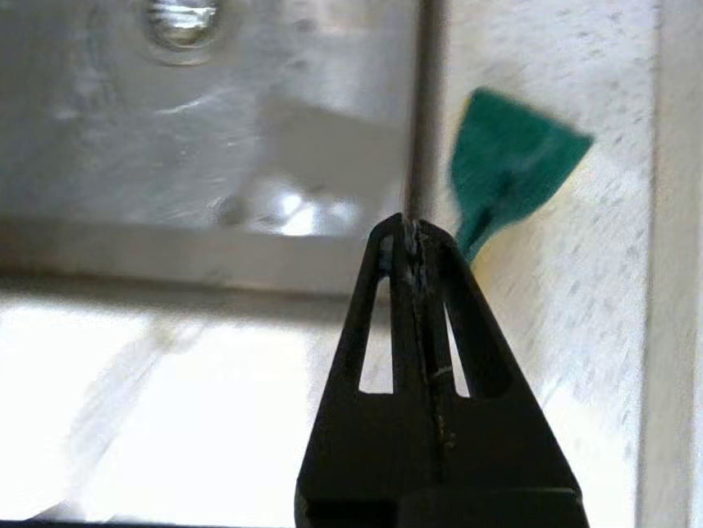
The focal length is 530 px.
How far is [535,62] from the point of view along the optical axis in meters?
0.270

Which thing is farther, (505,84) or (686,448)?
(505,84)

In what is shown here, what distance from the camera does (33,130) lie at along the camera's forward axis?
29.0cm

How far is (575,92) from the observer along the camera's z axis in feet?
0.869

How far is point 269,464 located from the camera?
0.824ft

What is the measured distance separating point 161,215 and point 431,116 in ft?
0.492

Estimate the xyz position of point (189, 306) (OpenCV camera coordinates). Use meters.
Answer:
(-0.081, 0.021, 0.267)

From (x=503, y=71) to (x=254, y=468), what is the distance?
234 millimetres

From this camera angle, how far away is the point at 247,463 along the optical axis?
0.827ft

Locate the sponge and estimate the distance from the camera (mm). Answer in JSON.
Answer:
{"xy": [509, 160], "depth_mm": 245}

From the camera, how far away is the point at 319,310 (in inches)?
10.31

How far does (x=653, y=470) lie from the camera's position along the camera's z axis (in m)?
0.226

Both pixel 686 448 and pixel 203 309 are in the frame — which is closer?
pixel 686 448

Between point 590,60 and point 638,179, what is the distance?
0.221ft

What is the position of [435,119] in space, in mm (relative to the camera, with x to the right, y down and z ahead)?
(44, -75, 273)

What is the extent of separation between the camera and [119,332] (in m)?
0.265

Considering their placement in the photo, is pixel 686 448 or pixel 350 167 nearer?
pixel 686 448

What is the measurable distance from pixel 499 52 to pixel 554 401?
178mm
